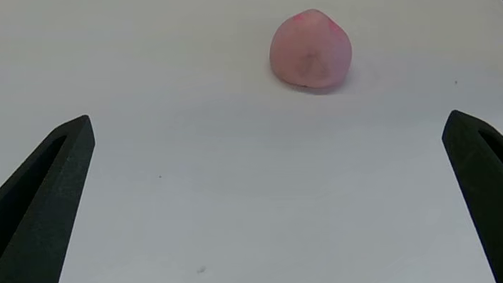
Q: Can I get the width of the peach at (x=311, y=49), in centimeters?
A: 6.8 cm.
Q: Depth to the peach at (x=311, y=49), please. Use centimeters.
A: 36.5 cm.
